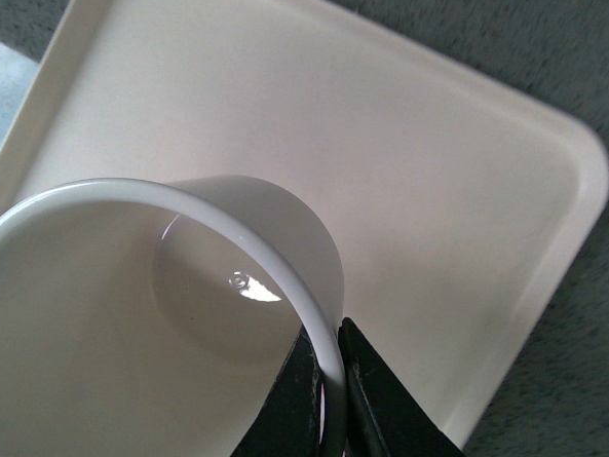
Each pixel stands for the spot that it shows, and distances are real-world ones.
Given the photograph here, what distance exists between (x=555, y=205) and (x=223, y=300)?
0.575 feet

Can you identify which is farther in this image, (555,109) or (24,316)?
(555,109)

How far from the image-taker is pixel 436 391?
217mm

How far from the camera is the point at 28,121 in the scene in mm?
234

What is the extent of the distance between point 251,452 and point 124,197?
0.163 feet

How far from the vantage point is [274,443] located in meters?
0.061

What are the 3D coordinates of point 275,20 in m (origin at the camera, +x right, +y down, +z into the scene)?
(-0.016, -0.116, 0.229)

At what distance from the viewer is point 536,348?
0.216 meters

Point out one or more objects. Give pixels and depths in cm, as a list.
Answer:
- plate (429, 174): 22.0 cm
- mug (122, 329): 14.6 cm

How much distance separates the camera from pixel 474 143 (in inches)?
8.60

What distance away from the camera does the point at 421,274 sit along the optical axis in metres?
0.220

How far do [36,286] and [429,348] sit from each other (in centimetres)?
18.5

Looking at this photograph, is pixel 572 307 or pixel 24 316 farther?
pixel 572 307

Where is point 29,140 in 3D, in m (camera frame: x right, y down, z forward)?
(-0.162, -0.052, 0.237)

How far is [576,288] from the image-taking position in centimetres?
21.6

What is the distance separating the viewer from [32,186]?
0.780ft

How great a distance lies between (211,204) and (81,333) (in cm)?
8.4

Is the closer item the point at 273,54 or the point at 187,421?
the point at 187,421
